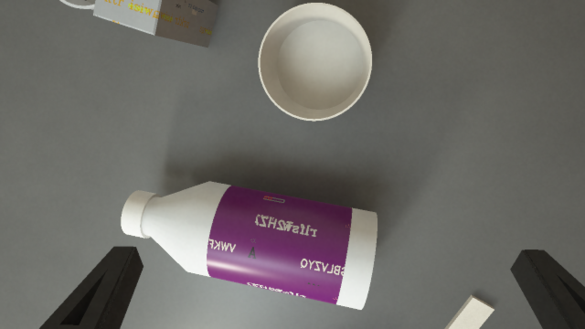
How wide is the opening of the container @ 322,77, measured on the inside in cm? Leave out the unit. 6
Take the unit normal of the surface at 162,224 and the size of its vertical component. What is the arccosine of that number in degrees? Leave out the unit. 32
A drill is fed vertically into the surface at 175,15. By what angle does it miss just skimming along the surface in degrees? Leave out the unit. 0
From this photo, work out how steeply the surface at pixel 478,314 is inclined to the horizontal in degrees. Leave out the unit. 0
